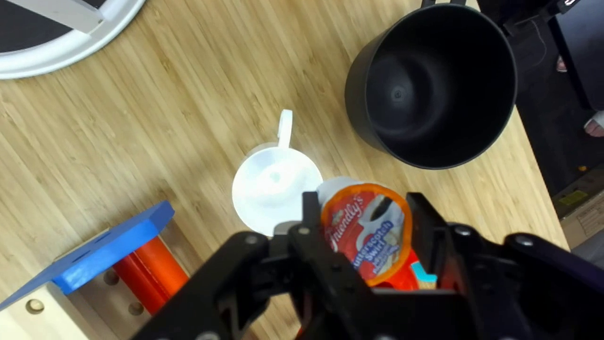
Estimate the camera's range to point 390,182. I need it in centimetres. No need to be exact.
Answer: Looks like 37cm.
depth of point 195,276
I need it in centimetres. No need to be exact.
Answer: The depth is 10cm.
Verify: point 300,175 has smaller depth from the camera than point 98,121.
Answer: Yes
